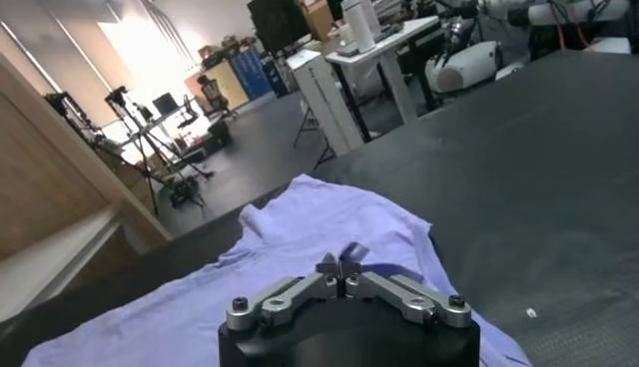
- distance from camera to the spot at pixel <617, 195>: 9.8 inches
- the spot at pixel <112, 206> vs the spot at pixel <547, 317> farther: The spot at pixel <112, 206>
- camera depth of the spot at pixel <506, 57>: 95.8 inches
